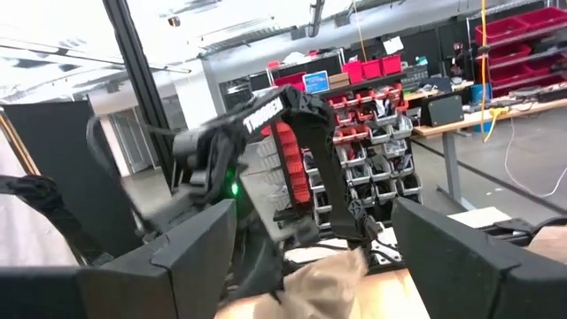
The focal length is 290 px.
Question: Project the fingertip-to-cloth at [317, 296] vector onto the approach axis: how long is it (millimeters)?
Answer: Around 227 mm.

Question: Which direction along the image's vertical axis must the gripper shift to point at the cloth at [317, 296]?
Answer: Down.

Question: Is the cloth at [317, 296] left or right of the gripper, and by how much (millimeters)?
Answer: 37 mm to the right.

